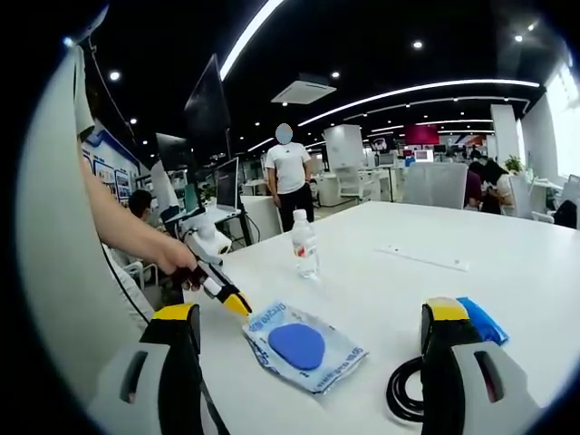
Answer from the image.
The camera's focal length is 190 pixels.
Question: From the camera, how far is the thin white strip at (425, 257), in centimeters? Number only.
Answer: 46.7

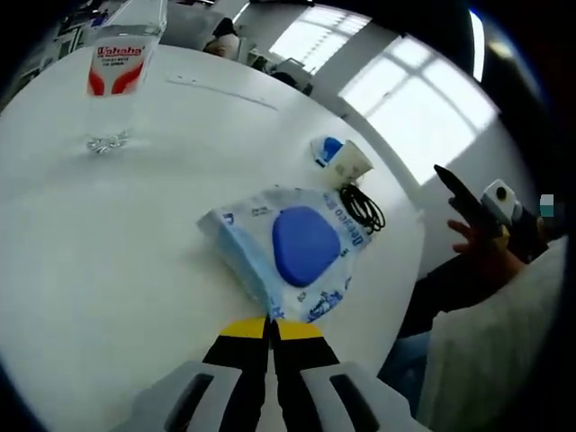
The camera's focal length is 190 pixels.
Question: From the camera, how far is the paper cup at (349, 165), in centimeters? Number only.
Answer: 31.8

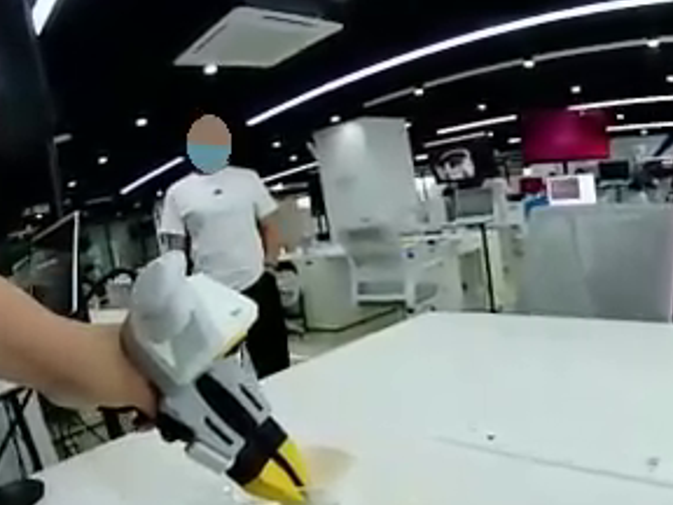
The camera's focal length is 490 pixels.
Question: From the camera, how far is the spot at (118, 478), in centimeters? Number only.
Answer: 56.4

